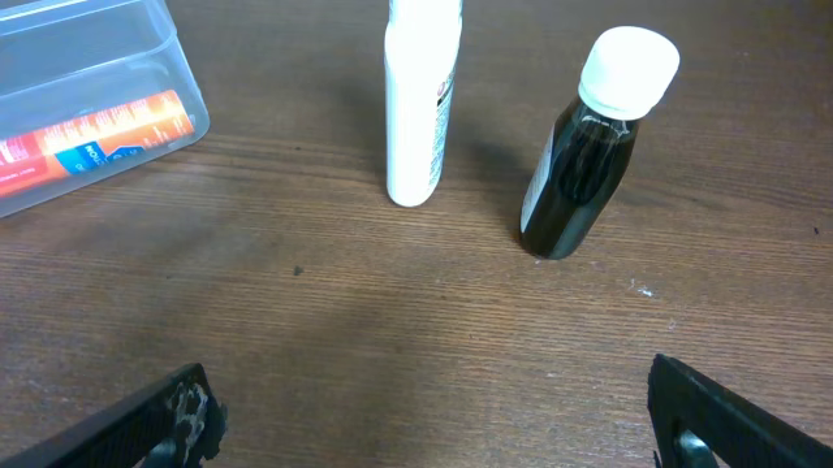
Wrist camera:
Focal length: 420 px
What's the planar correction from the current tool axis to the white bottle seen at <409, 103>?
2 millimetres left; 46 millimetres up
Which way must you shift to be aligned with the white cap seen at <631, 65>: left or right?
Right
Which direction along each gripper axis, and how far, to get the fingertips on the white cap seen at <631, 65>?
77 millimetres right; 63 millimetres up; 89 millimetres forward
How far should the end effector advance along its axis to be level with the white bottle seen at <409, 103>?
~121 millimetres
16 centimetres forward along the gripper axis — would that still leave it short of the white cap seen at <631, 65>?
No
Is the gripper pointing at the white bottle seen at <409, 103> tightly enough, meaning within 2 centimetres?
No
